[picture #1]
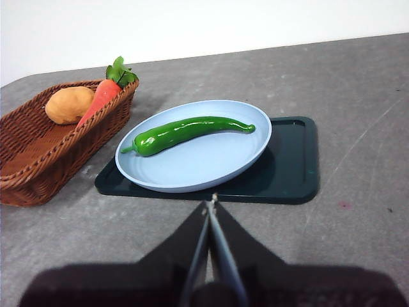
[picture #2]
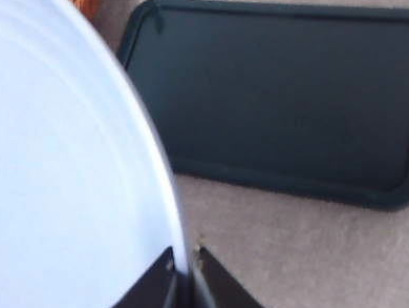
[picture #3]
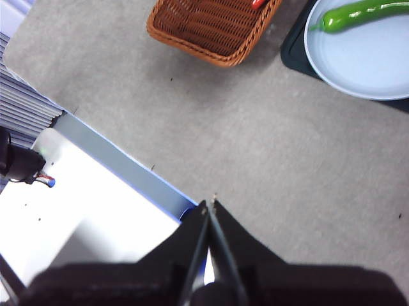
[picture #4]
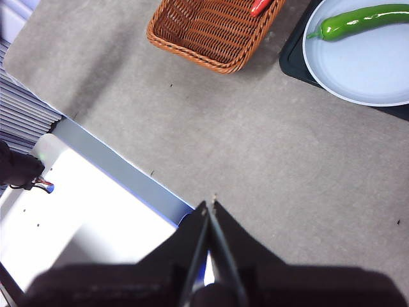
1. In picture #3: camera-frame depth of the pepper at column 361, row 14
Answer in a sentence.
The camera is 0.378 metres from the pepper at column 361, row 14.
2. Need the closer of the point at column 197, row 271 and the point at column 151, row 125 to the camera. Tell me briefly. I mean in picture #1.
The point at column 197, row 271, I think.
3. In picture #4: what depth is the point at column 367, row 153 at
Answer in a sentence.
It's roughly 0.368 metres from the lens.
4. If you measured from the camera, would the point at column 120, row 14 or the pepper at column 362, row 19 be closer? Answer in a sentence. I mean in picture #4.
That would be the pepper at column 362, row 19.
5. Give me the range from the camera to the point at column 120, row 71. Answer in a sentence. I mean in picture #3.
The camera is 0.555 metres from the point at column 120, row 71.
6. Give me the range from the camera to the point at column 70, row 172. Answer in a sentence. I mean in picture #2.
The point at column 70, row 172 sits about 0.161 metres away.
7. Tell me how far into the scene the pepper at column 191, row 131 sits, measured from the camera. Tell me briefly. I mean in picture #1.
Roughly 0.396 metres.
